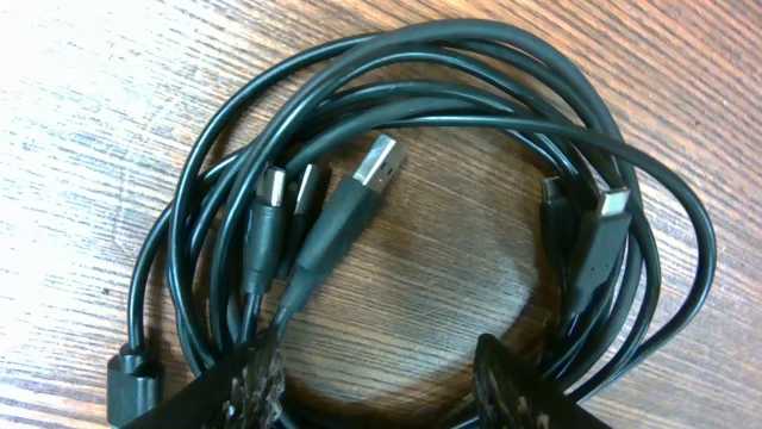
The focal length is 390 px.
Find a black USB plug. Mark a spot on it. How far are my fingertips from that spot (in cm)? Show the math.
Where the fingertips would meet: pixel (377, 352), depth ~ 9.5 cm
Black USB plug: pixel (353, 204), depth ~ 9.1 cm
Forward = object depth - fingertip depth = 9.1 - 9.5 = -0.4 cm
Right of the fingertips ~ -0.6 cm
Down from the fingertips ~ -3.6 cm
Total distance = sqrt(forward**2 + right**2 + down**2) = sqrt((-0.4)**2 + (-0.6)**2 + (-3.6)**2) = 3.7 cm
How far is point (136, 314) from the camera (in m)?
0.097
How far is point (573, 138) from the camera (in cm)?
9.3
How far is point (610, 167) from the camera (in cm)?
10.1
